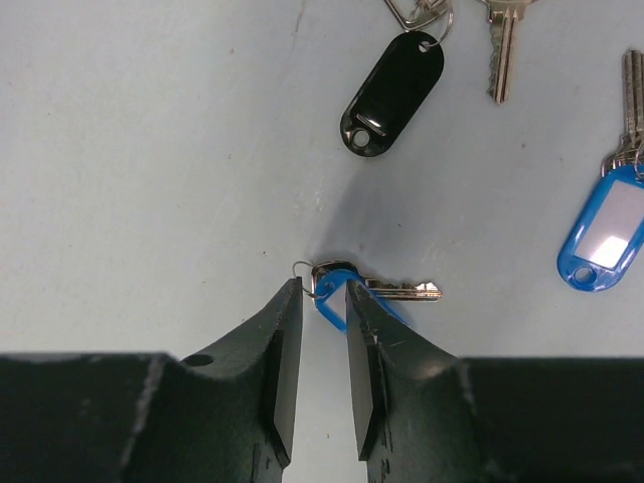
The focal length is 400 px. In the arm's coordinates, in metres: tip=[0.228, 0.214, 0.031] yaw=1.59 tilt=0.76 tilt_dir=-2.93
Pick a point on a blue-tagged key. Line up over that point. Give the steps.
Blue-tagged key: at (602, 246)
Spot straight below the gripper: (329, 280)
Gap right in the picture ≈ 0.101 m
Gap up in the picture ≈ 0.017 m
Picture right, in the arm's axes = (cos(yaw), sin(yaw)) = (cos(1.59), sin(1.59)) = (-0.019, 1.000)
Picture up, in the arm's axes = (-sin(yaw), cos(yaw)) = (-1.000, -0.019)
Move = gap right × picture right + gap up × picture up = 0.101 × (-0.019, 1.000) + 0.017 × (-1.000, -0.019) = (-0.019, 0.101) m
Goal = tip + move = (0.228, 0.214) + (-0.019, 0.101) = (0.209, 0.315) m
Length of the move = √((-0.019)² + 0.101²) = 0.103 m
Already lined up (within 0.02 m)? 0.103 ≥ 0.02, so no
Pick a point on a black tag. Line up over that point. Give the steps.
Black tag: at (408, 70)
Spot straight below the gripper: (329, 280)
Gap right in the picture ≈ 0.031 m
Gap up in the picture ≈ 0.079 m
Picture right, in the arm's axes = (cos(yaw), sin(yaw)) = (cos(1.59), sin(1.59)) = (-0.019, 1.000)
Picture up, in the arm's axes = (-sin(yaw), cos(yaw)) = (-1.000, -0.019)
Move = gap right × picture right + gap up × picture up = 0.031 × (-0.019, 1.000) + 0.079 × (-1.000, -0.019) = (-0.080, 0.029) m
Goal = tip + move = (0.228, 0.214) + (-0.080, 0.029) = (0.148, 0.243) m
Length of the move = √((-0.080)² + 0.029²) = 0.085 m
Already lined up (within 0.02 m)? 0.085 ≥ 0.02, so no
